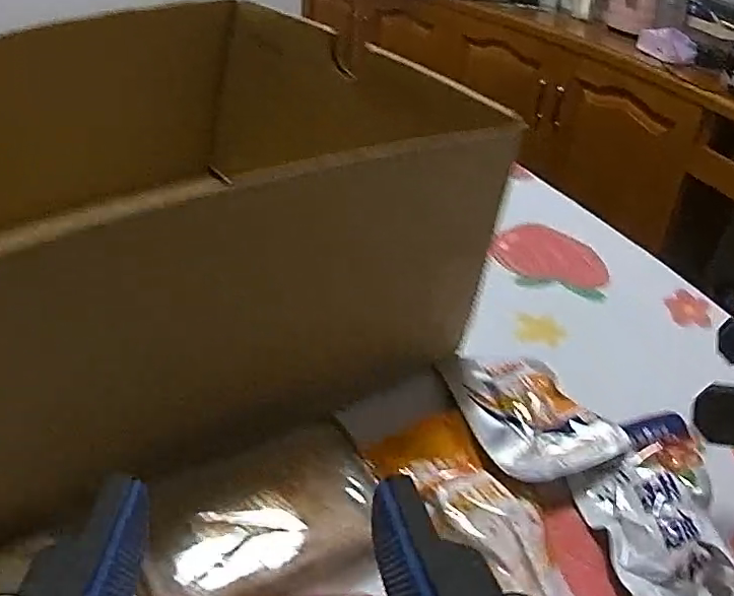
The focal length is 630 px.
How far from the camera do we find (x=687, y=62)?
126.5 centimetres

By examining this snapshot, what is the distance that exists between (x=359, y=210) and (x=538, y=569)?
0.435 ft

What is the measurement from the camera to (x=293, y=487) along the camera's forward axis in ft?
0.67

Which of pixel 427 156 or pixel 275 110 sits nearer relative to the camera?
pixel 427 156

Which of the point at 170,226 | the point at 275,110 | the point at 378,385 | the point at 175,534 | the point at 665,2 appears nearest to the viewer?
the point at 170,226

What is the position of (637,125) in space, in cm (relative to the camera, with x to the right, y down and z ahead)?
(60.9, -38.0, 125.8)

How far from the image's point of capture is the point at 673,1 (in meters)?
1.36

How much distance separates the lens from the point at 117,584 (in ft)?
0.28

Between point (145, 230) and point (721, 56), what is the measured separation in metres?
1.57

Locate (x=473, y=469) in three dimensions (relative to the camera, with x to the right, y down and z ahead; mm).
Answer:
(41, 64, 227)

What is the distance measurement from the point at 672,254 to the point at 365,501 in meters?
1.37

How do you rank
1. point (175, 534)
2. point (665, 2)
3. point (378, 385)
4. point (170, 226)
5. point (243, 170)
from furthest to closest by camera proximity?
1. point (665, 2)
2. point (243, 170)
3. point (378, 385)
4. point (175, 534)
5. point (170, 226)

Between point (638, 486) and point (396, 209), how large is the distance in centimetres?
14.9

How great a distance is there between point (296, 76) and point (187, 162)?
11.4 cm

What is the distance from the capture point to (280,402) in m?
0.23

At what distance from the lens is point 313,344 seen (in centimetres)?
22.0

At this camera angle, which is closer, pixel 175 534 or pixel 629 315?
pixel 175 534

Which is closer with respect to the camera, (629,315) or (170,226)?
(170,226)

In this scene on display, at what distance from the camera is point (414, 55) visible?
5.842 ft

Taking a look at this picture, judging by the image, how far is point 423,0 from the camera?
1.66m

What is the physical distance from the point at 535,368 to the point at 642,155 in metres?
1.17

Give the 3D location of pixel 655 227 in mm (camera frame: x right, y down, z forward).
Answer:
(654, -160, 1295)

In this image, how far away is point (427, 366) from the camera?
0.937 ft
